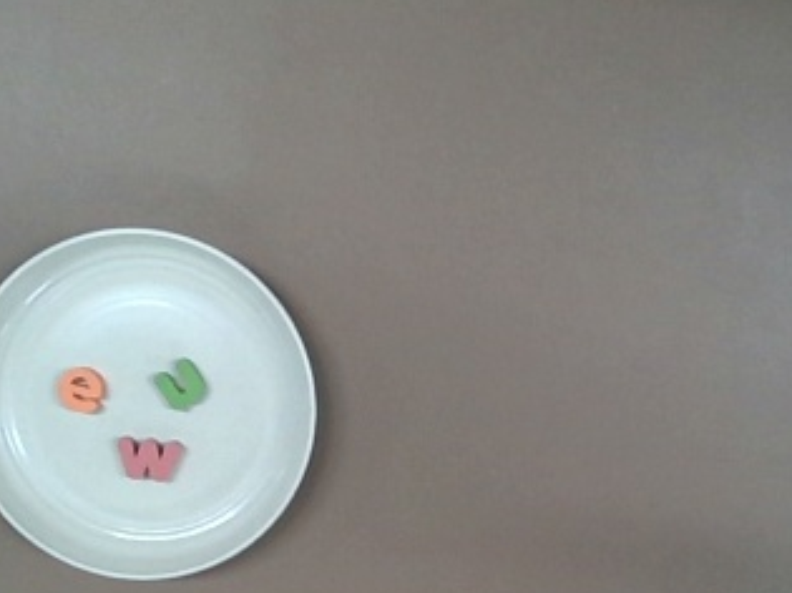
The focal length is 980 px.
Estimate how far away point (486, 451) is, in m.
0.578
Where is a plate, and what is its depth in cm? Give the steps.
Pixel: (134, 375)
Edge pixels: (137, 229), (137, 579)
Apparent size = 579 − 229 = 350 px
Actual size ≈ 20.0 cm
Depth = focal length × actual size / apparent size = 980 × 20.0 / 350 = 56.0 cm
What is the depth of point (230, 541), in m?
0.566
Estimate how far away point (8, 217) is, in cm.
54.6
